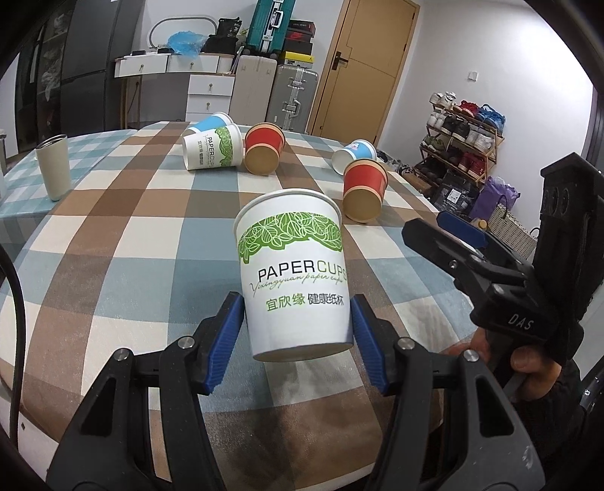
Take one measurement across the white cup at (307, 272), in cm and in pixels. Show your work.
Real size ≈ 5.9 cm
Opposite edges: (241, 281), (345, 268)
Size in pixels = √((345 - 241)² + (281 - 268)²) = 105 px
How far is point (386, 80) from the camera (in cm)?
255.2
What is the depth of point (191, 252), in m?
0.227
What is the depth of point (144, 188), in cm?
29.5
